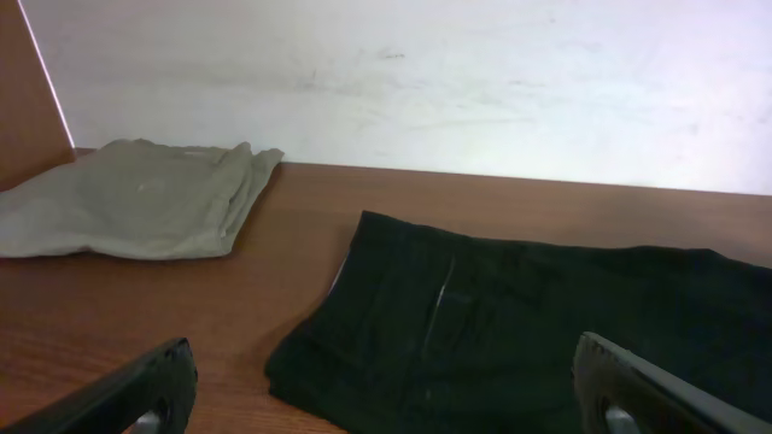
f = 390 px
Q: whats the distance to the spot at pixel (544, 326) from the gripper fingers
Don't use digits.
A: twelve inches
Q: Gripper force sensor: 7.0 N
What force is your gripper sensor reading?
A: 7.0 N
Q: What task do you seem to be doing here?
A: I seem to be handling or folding cloth items on a wooden surface.
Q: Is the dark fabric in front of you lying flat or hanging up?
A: Lying flat
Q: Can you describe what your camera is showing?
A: A dark piece of fabric and a greyish folded cloth item lie on a brown wooden surface by a pale wall, with two dark gripper fingers at the bottom of the view.
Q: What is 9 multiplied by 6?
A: 54
